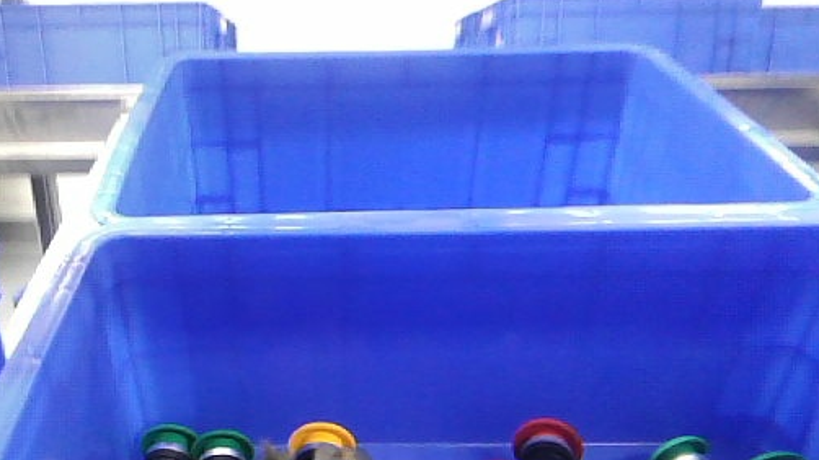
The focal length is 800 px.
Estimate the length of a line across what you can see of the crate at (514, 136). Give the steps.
Physical size: about 43.2 cm
Edge pixels: (114, 142), (770, 134)
Apparent size = sqrt((770 - 114)^2 + (142 - 134)^2) = 656 px
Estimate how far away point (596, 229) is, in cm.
42.8
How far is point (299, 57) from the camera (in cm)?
67.1
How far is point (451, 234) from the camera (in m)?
0.43
